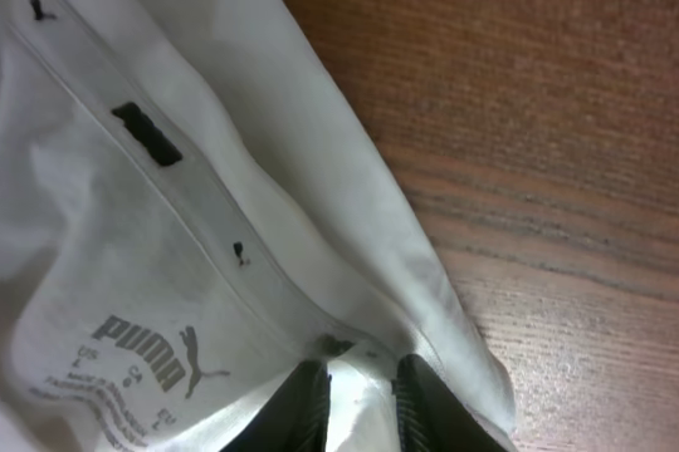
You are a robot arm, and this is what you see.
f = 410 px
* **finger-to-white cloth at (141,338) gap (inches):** 3
